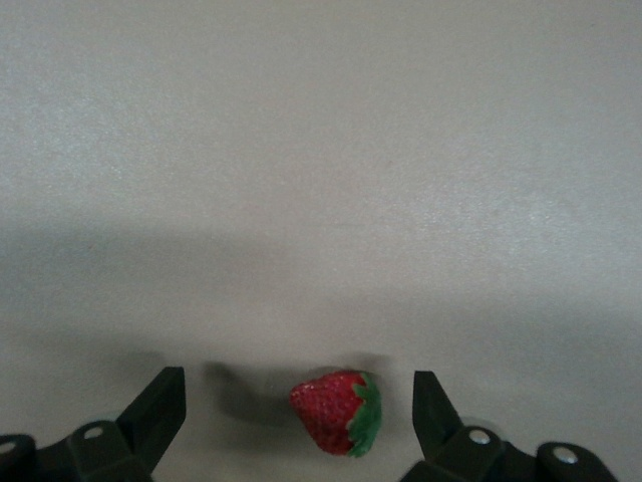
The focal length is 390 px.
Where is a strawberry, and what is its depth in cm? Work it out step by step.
Position in the image: (337, 406)
Endpoints: (321, 377), (368, 450)
Size in the image = √((368 - 321)² + (450 - 377)²) = 87 px
True size ≈ 3.3 cm
Depth = focal length × true size / size in the image = 390 × 3.3 / 87 = 14.8 cm
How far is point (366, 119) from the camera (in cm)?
16.5
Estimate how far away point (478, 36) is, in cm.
16.7
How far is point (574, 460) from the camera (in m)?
0.093
